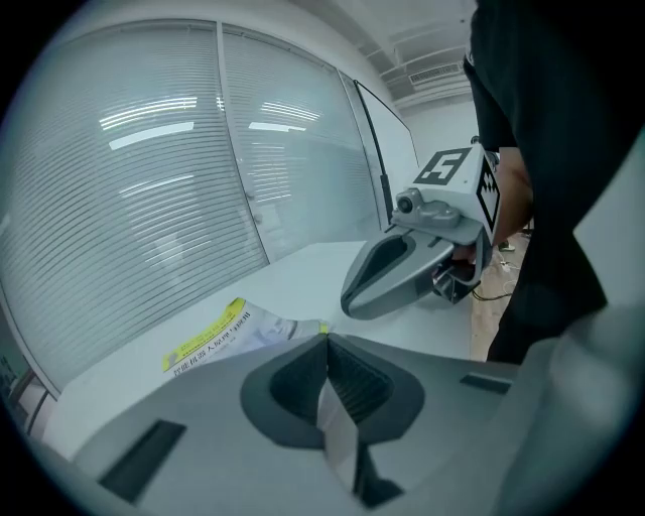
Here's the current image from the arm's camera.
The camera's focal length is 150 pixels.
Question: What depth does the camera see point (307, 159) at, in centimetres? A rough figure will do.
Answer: About 71 centimetres

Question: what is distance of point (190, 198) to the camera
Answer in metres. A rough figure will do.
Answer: About 0.39 metres

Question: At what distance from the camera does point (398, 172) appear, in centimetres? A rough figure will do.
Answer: About 94 centimetres

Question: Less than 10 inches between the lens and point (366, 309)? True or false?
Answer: True

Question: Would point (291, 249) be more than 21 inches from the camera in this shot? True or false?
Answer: True

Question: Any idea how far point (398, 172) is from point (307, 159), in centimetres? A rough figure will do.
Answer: About 66 centimetres

